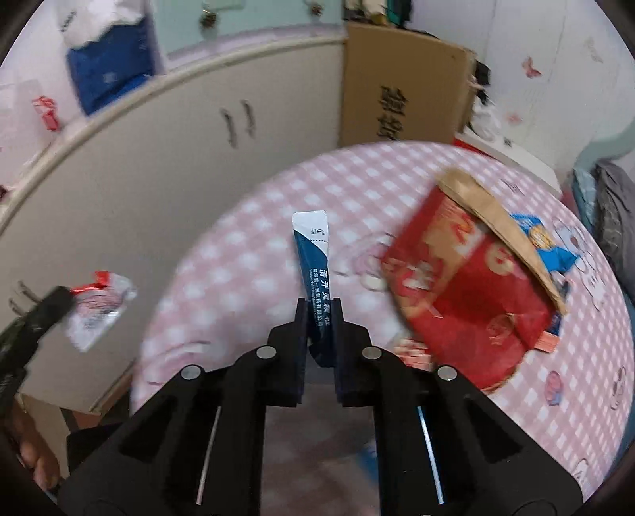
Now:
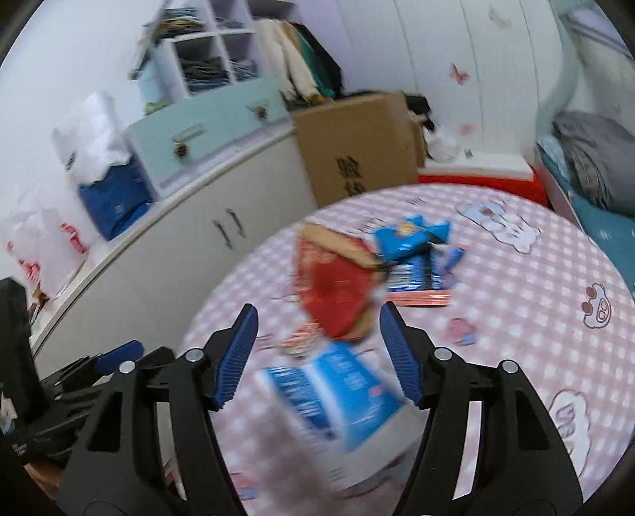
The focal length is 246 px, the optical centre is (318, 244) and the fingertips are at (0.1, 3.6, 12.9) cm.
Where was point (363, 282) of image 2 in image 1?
[540, 326]
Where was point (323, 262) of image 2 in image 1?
[495, 271]
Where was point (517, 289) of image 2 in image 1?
[590, 350]
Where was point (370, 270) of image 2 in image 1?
[552, 311]
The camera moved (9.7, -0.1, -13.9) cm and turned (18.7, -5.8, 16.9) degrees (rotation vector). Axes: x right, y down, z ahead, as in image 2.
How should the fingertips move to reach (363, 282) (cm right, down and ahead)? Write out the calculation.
In image 1: (540, 326)
Lens distortion: too large to triangulate
Depth ≈ 19.7 cm
Right of the camera = (x − centre x) × depth ÷ focal length = (363 − 318) × 19.7 ÷ 246 = 3.6 cm
Down from the camera = (y − centre y) × depth ÷ focal length = (282 − 244) × 19.7 ÷ 246 = 3.0 cm
Offset = (right, down, depth) − fingertips = (3.6, 3.0, 19.7) − (0.1, 3.6, 12.9) = (3.5, -0.6, 6.8) cm
If I closed now, would that point be between the fingertips? no
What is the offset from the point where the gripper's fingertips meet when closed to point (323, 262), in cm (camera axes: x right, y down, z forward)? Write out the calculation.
In image 1: (495, 271)
Lens distortion: too large to triangulate
Depth ≈ 22.0 cm
Right of the camera = (x − centre x) × depth ÷ focal length = (323 − 318) × 22.0 ÷ 246 = 0.4 cm
Down from the camera = (y − centre y) × depth ÷ focal length = (262 − 244) × 22.0 ÷ 246 = 1.6 cm
Offset = (right, down, depth) − fingertips = (0.4, 1.6, 22.0) − (0.1, 3.6, 12.9) = (0.3, -2.0, 9.1) cm
If I closed now, would that point be between the fingertips? no
